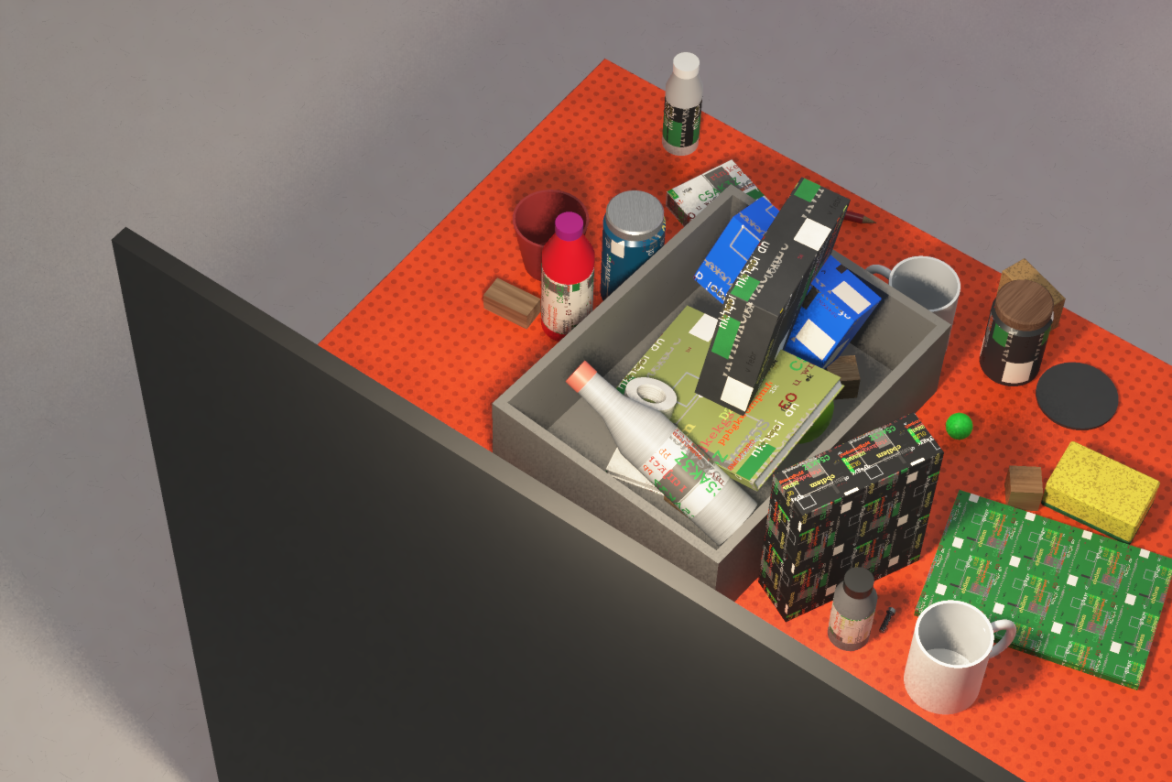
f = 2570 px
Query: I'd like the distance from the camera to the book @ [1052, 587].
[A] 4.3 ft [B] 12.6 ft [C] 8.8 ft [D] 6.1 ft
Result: C
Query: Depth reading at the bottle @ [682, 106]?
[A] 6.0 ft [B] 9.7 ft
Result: B
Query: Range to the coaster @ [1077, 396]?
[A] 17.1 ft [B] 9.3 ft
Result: B
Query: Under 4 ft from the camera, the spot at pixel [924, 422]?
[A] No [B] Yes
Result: A
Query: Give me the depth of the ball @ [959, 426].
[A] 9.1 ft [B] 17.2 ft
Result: A
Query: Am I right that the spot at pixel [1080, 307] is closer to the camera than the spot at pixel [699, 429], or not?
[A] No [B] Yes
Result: A
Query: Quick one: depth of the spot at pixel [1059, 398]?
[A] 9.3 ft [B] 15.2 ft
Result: A
